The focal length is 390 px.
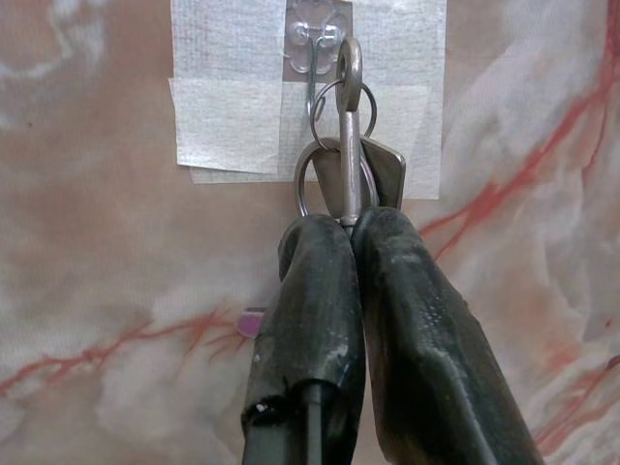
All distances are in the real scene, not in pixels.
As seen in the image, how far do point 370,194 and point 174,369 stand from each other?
4.03 inches

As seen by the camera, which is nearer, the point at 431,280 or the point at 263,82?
the point at 431,280

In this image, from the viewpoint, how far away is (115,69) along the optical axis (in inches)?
4.36

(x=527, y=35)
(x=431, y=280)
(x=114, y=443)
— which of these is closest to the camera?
(x=431, y=280)

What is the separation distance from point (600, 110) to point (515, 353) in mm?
123

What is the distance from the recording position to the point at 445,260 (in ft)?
0.543

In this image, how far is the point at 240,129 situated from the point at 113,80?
38 millimetres

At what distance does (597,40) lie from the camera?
0.480 ft

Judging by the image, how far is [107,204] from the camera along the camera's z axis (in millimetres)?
123

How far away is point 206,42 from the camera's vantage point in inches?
4.49

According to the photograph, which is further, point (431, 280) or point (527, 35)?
point (527, 35)

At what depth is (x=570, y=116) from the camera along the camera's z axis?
6.13 inches

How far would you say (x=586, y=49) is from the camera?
0.147 m

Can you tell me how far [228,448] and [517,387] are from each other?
0.159 meters

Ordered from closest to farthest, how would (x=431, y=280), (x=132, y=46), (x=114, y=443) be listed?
1. (x=431, y=280)
2. (x=132, y=46)
3. (x=114, y=443)

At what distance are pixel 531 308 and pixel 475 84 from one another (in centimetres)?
11.9

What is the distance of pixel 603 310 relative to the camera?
20.9 cm

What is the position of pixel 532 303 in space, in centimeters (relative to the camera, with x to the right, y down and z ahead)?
(11.5, 3.7, 19.2)

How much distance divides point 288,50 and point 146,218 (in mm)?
70

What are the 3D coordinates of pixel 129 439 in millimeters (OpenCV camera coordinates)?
(-71, 86, 159)

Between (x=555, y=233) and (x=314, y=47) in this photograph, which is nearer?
(x=314, y=47)

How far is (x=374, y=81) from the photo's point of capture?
0.129 meters

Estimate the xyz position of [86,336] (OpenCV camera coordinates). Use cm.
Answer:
(-7.6, 3.8, 13.7)
